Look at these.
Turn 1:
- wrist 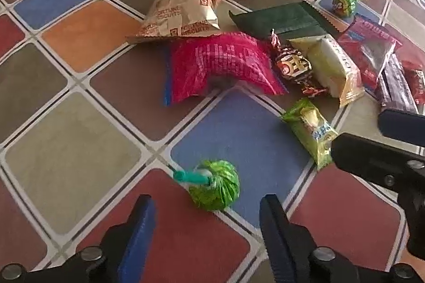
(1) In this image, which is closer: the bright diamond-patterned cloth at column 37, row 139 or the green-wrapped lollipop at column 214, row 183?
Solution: The green-wrapped lollipop
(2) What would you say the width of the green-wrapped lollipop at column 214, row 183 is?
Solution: Approx. 26 mm
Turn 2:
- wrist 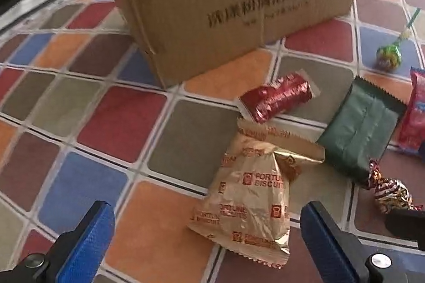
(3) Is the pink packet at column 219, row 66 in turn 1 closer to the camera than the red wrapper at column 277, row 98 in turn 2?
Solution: Yep
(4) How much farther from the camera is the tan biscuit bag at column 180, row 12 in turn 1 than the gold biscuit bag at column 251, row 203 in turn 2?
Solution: 27 mm
